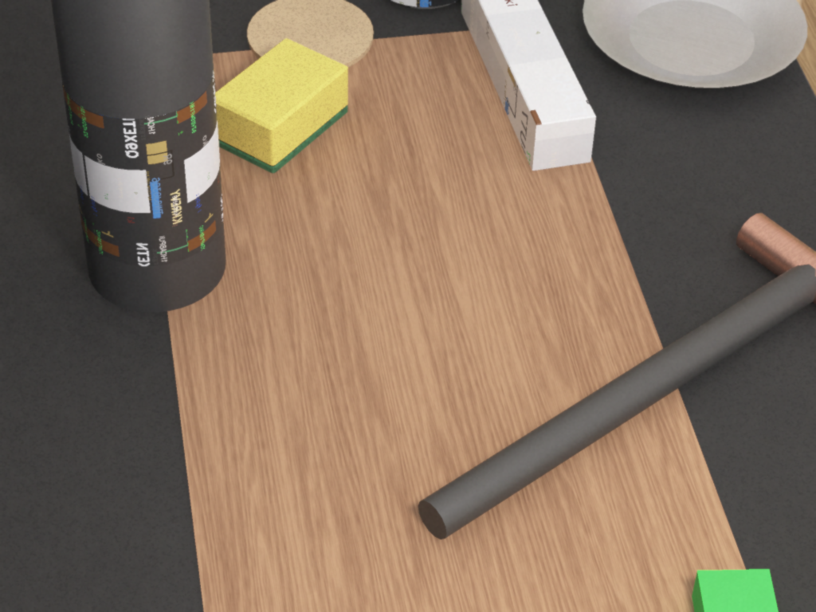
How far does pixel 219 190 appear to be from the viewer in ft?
3.799

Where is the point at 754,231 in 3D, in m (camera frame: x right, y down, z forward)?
(0.221, -0.048, 1.208)

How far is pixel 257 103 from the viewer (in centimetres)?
126.2

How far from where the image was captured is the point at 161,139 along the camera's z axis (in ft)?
3.555

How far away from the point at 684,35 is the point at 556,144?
18.2cm

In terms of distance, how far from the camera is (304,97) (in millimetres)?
1268

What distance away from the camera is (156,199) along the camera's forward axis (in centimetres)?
111.3

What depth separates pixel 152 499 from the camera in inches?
42.26

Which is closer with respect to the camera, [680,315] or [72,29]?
[72,29]

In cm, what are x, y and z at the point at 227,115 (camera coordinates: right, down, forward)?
(-12.1, -12.8, 126.4)

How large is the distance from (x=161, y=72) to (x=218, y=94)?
0.218m

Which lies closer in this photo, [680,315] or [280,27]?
[680,315]

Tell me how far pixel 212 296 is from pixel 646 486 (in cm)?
30.1

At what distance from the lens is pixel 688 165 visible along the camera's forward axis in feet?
4.234

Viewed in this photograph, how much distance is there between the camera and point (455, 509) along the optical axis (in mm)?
1042

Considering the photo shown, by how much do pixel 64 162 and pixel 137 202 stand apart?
18.4 cm

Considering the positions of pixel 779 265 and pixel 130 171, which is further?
pixel 779 265

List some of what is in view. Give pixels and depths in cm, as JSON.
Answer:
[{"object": "coaster", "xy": [313, 29], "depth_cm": 138.3}, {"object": "plate", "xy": [699, 38], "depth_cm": 138.6}]
